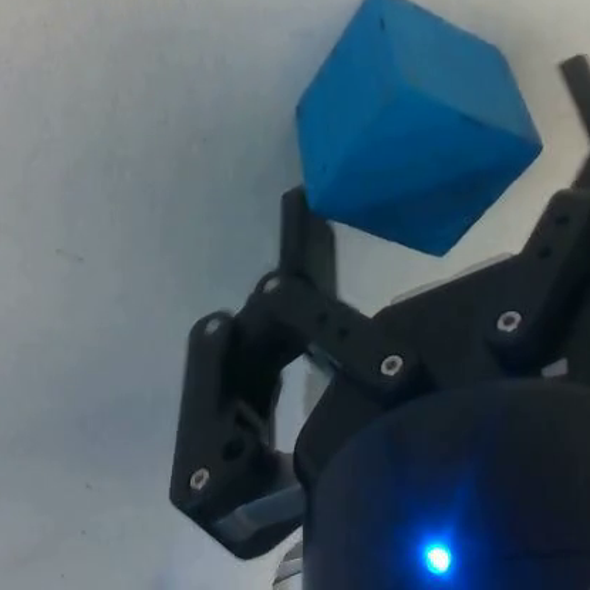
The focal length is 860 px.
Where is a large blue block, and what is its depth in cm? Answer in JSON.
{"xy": [417, 131], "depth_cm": 23.1}
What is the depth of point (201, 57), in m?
0.265
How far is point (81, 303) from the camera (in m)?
0.341
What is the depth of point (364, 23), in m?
0.247
